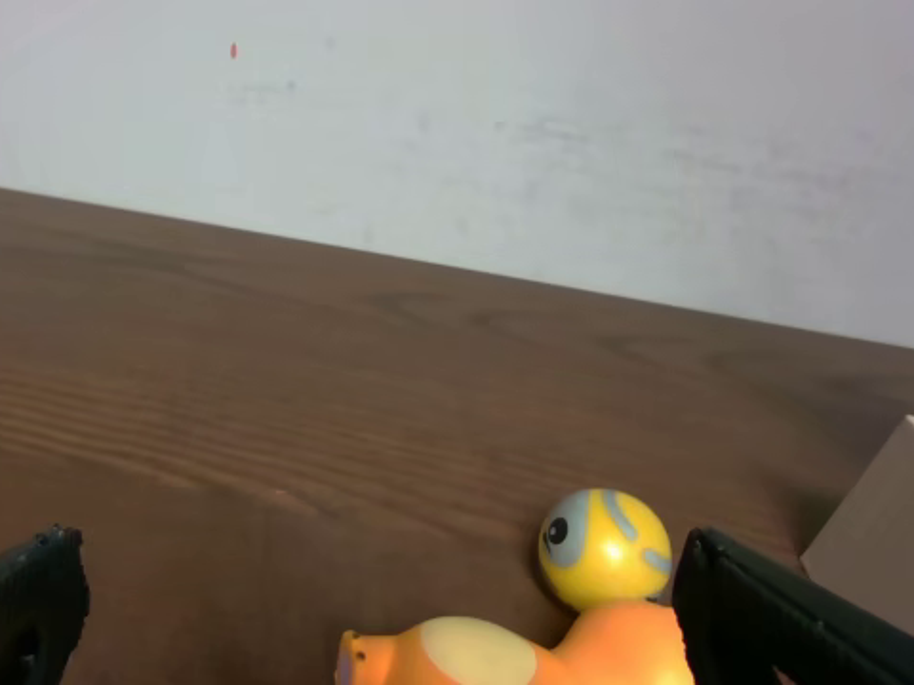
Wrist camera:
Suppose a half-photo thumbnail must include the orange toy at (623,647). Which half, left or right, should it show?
right
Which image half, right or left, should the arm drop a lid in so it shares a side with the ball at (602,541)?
right
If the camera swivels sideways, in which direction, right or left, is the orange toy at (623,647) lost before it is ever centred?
left
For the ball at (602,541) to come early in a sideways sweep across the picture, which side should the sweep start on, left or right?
right
